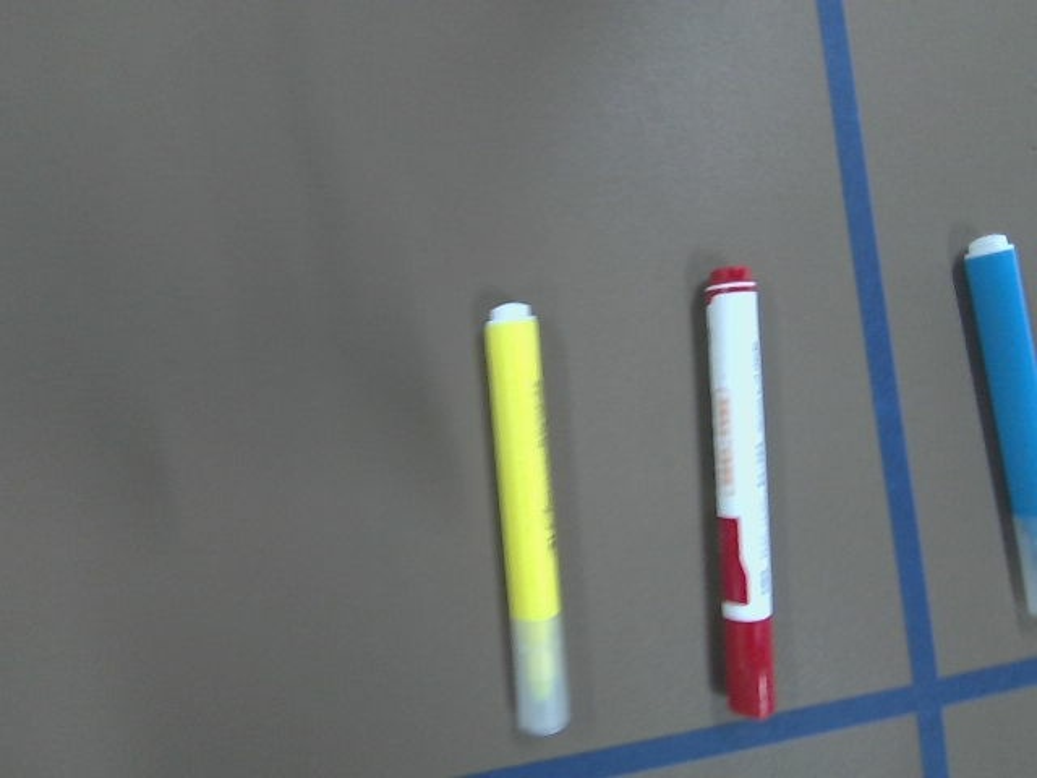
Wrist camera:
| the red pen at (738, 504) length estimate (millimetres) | 142 |
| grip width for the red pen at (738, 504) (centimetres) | 1.6 |
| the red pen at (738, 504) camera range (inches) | 9.2 |
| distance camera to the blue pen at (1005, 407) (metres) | 0.247 |
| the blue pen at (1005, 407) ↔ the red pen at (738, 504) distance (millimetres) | 98 |
